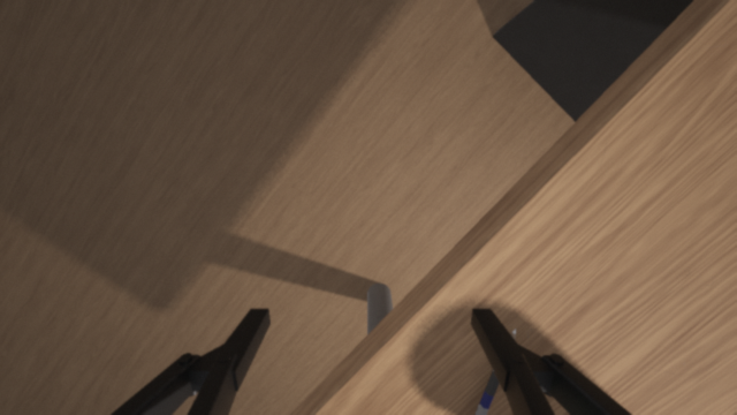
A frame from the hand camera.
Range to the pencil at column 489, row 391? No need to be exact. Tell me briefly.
Depth: 22 cm.

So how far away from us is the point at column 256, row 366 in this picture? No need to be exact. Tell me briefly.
Somewhere near 118 cm.

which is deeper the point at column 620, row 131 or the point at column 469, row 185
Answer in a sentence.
That's the point at column 469, row 185.

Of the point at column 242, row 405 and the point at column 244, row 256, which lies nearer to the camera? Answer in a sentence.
It looks like the point at column 244, row 256 is nearer.

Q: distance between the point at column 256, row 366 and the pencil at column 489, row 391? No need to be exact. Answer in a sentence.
They're about 122 cm apart.

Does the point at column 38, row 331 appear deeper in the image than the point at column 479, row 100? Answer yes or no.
Yes.

